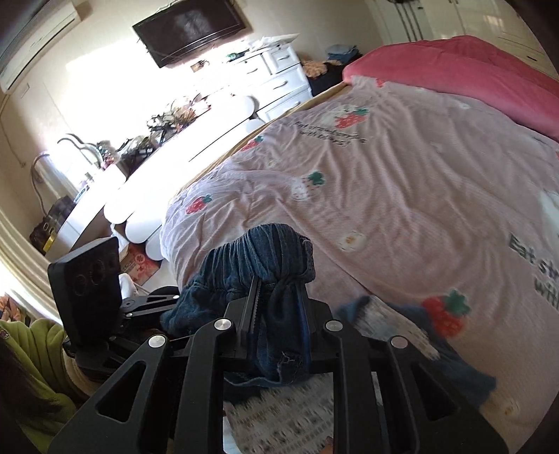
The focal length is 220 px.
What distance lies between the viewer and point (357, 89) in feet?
2.098

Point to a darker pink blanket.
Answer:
[456, 69]

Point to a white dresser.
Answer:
[280,80]

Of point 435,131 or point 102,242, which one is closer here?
point 102,242

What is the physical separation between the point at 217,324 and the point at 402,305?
0.641ft

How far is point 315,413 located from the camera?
0.470 feet

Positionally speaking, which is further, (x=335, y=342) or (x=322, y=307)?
(x=322, y=307)

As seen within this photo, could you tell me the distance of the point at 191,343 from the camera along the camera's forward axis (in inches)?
2.65

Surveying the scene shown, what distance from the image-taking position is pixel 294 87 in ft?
4.526

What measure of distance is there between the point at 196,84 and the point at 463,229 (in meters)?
1.711

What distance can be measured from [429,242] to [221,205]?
39.3 centimetres

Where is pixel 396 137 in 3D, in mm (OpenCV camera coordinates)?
(236, -182, 362)

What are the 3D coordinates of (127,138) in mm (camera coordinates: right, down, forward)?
(-1113, -656, 1192)

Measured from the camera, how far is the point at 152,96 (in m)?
1.151

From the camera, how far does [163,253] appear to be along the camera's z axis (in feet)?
1.850

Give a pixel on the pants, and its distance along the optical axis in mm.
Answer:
[266, 276], 112 mm

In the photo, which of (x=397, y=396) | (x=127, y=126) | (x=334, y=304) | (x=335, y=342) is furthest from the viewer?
(x=127, y=126)

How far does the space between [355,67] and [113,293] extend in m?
0.993

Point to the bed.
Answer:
(503, 333)

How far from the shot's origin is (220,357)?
0.209 ft

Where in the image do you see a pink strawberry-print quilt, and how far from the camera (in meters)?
(403, 175), 0.295 meters

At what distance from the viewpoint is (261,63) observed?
119.7cm
